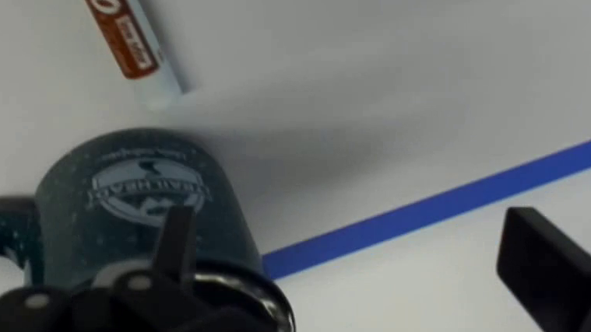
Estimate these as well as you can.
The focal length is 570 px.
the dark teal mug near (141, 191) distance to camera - 212 mm.
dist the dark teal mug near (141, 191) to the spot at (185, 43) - 66 mm.
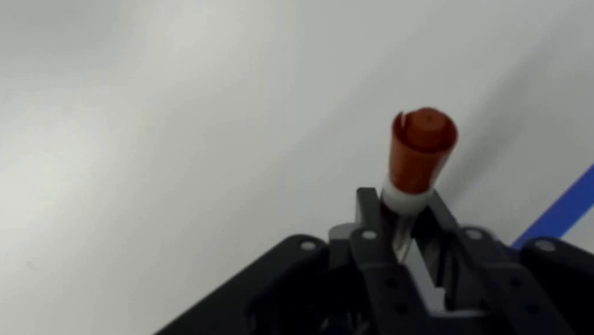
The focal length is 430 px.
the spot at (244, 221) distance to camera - 304 mm.
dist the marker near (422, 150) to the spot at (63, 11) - 261 mm.
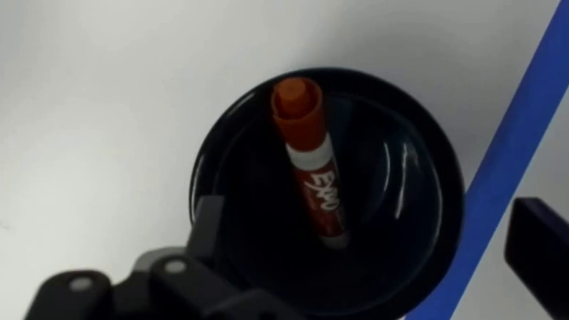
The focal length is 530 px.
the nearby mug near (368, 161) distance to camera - 262 mm.
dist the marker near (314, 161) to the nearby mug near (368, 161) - 70 mm.
